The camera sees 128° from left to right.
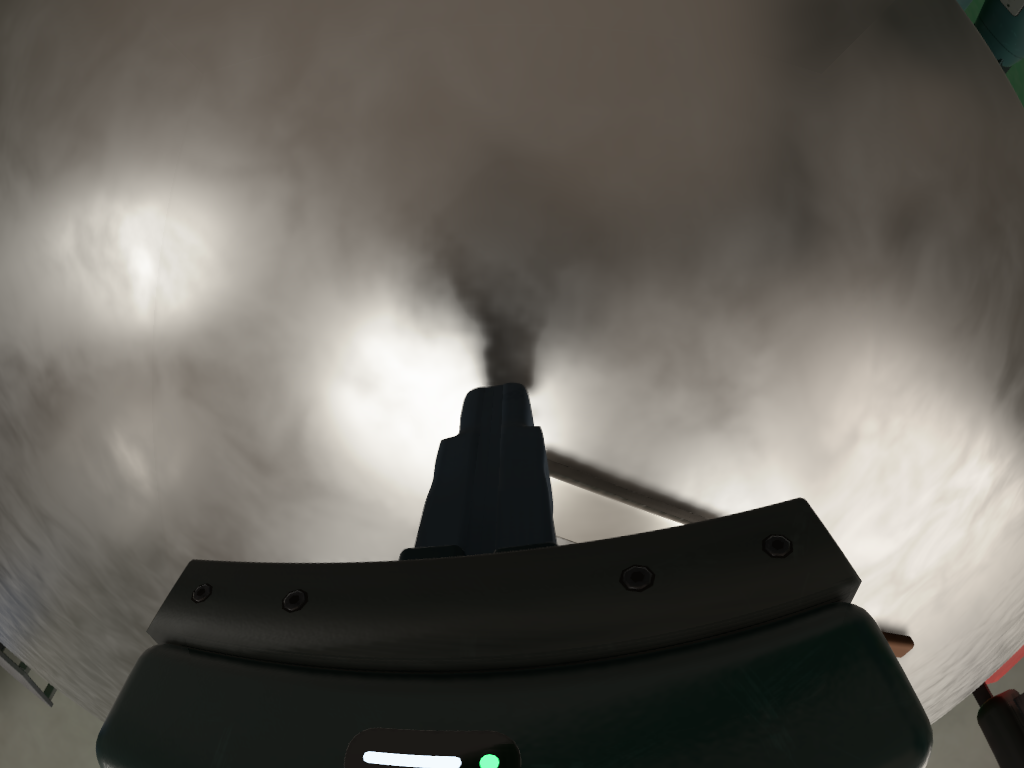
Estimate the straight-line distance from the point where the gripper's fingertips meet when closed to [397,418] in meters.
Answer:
0.04

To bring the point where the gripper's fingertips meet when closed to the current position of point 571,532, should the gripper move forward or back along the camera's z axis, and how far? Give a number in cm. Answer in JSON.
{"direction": "forward", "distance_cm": 2.9}

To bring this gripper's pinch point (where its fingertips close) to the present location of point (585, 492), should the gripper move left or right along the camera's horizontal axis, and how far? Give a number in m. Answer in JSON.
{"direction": "right", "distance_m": 0.032}

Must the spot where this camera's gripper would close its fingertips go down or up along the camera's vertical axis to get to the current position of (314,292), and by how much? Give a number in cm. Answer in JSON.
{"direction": "up", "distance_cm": 4.1}

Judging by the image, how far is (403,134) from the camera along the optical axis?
0.13 m

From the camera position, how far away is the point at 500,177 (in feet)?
0.43

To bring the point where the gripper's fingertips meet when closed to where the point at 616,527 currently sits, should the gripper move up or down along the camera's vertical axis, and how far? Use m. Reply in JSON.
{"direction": "down", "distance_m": 0.050}

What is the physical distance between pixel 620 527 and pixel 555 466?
0.133ft

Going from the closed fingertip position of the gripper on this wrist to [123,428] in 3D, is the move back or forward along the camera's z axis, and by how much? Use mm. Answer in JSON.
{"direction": "forward", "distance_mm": 22}

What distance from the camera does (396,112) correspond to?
12.2 centimetres

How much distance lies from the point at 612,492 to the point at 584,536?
0.079 ft

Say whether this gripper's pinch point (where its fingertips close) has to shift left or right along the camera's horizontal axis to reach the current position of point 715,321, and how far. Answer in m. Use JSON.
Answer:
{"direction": "right", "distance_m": 0.077}

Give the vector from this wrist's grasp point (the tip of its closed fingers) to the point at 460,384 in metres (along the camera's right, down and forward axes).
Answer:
(-0.014, -0.009, 0.011)

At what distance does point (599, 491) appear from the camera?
0.566ft

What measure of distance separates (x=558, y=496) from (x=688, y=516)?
62 millimetres

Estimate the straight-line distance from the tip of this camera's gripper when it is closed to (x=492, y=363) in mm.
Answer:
18

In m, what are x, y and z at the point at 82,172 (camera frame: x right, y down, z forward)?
(-0.184, -0.091, 0.120)

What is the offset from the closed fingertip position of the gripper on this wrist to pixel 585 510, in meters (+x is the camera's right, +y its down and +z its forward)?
(0.033, 0.041, 0.024)

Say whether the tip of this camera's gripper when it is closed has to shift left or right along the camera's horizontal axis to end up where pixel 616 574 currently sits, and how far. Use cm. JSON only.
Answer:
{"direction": "right", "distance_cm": 1.8}

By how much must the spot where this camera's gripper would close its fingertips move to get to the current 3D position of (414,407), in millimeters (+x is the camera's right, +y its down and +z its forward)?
(-32, 0, 15)
